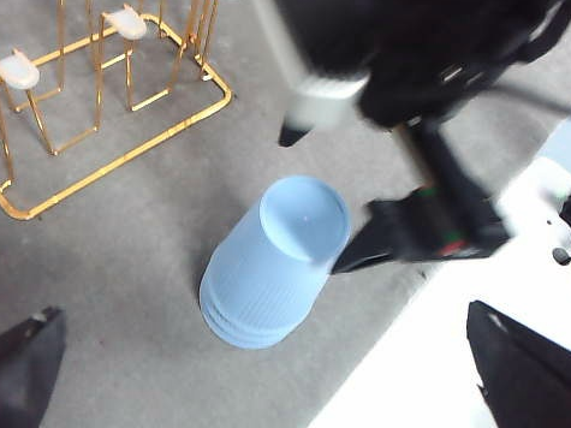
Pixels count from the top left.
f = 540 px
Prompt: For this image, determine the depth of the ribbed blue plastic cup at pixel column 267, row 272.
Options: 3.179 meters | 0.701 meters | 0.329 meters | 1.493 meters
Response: 0.329 meters

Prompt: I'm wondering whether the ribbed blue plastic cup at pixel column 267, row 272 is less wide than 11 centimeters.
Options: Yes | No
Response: Yes

